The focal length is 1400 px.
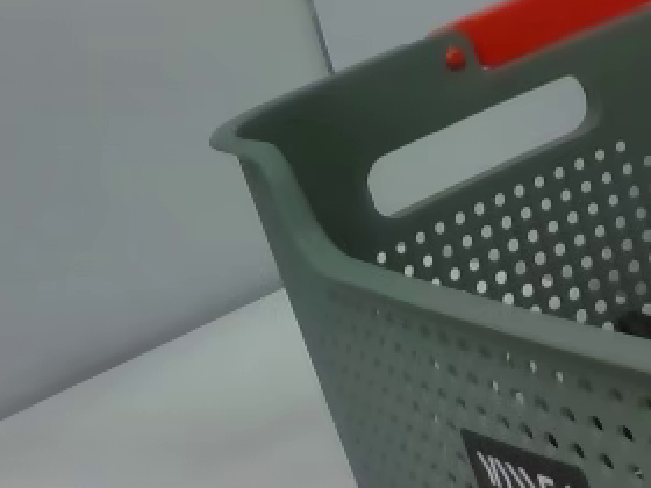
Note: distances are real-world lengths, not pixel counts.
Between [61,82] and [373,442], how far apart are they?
444mm

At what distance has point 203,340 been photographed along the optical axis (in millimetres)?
897

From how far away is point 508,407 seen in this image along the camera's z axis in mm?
395

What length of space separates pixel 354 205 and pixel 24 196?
363mm

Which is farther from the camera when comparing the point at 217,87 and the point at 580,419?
the point at 217,87

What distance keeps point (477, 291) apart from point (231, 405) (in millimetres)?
231

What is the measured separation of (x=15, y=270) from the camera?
34.36 inches

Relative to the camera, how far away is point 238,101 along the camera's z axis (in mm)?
914

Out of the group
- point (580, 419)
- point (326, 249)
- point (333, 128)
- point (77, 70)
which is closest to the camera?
point (580, 419)

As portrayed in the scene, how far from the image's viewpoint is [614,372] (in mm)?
341

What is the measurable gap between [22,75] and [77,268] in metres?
0.129

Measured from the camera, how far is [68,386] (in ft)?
2.938

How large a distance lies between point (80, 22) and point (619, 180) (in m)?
0.385

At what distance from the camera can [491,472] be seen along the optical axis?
1.385ft

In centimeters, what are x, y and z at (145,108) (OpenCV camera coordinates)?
(-11.5, -8.7, 88.9)

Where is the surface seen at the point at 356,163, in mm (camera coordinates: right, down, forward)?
(13, -32, 561)

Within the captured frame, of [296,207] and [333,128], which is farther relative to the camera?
[333,128]

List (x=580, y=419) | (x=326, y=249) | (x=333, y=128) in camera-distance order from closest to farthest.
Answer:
(x=580, y=419) < (x=326, y=249) < (x=333, y=128)

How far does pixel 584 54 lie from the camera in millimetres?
603

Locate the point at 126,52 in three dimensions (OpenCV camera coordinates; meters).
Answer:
(-0.125, -0.121, 0.878)

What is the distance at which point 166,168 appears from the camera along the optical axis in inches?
35.51

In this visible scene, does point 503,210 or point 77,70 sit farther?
point 77,70

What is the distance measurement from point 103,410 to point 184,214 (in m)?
0.146
